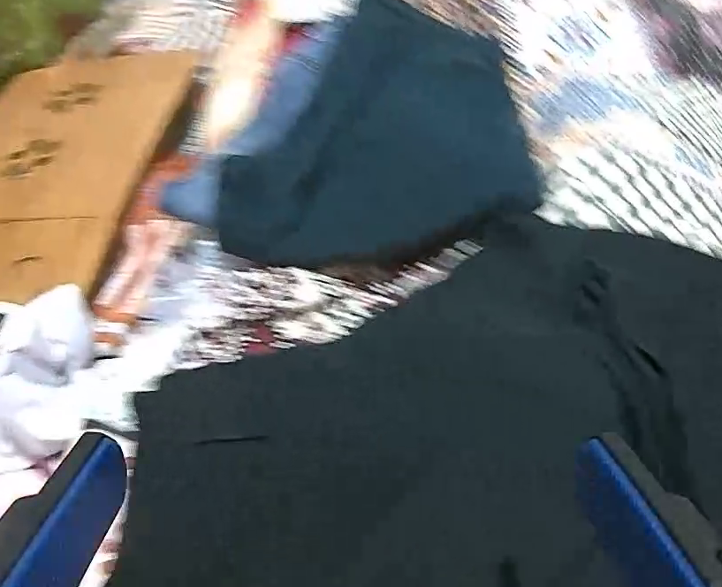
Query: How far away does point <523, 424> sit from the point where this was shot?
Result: Around 213 millimetres
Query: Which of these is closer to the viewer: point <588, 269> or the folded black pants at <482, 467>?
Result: The folded black pants at <482, 467>
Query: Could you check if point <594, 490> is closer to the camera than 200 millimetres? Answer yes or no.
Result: Yes
